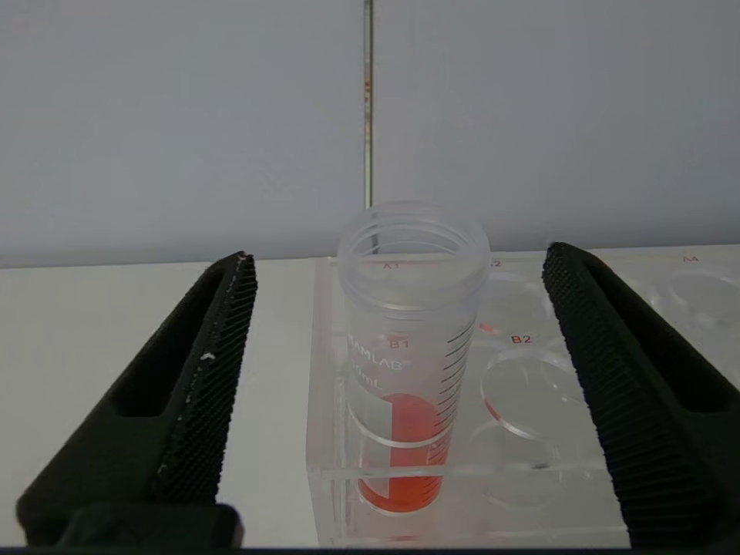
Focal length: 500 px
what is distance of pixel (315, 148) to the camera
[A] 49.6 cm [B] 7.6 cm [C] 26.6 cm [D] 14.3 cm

[C]

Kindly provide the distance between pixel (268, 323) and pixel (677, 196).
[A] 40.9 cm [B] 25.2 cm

[B]

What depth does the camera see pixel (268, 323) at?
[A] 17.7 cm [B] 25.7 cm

[B]

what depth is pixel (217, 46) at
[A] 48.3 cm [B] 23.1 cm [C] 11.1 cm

[B]

